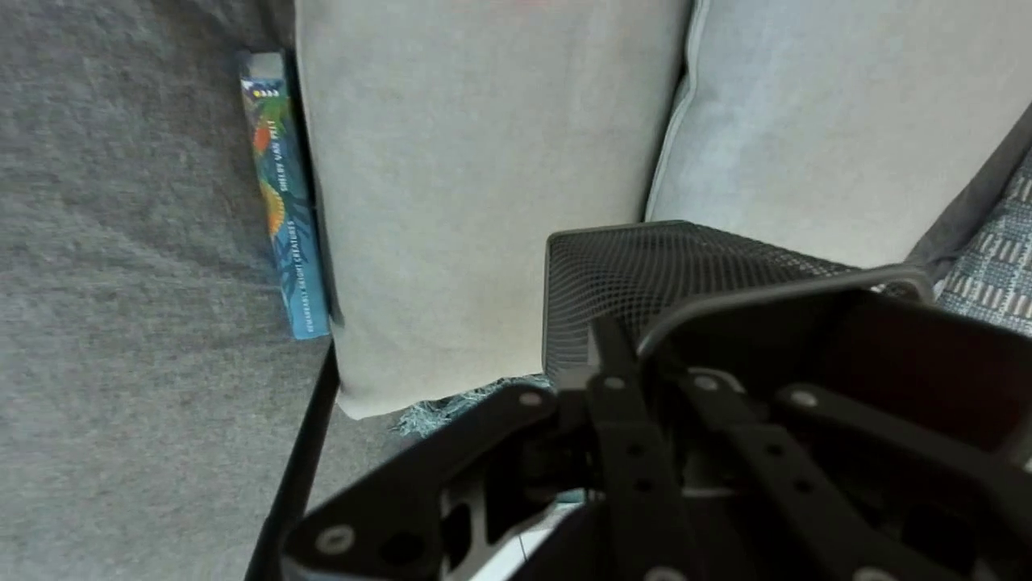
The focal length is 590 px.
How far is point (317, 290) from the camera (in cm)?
55.1
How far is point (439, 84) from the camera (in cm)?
39.8
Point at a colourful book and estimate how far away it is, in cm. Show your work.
Pixel: (285, 190)
Opposite edges: (263, 199), (310, 190)
Span in the image = sqrt((310 - 263)^2 + (199 - 190)^2) = 48 px
Real span: about 3.9 cm
Depth = focal length * real span / span in the image = 590 * 3.9 / 48 = 47.9 cm
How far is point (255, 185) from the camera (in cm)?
62.2
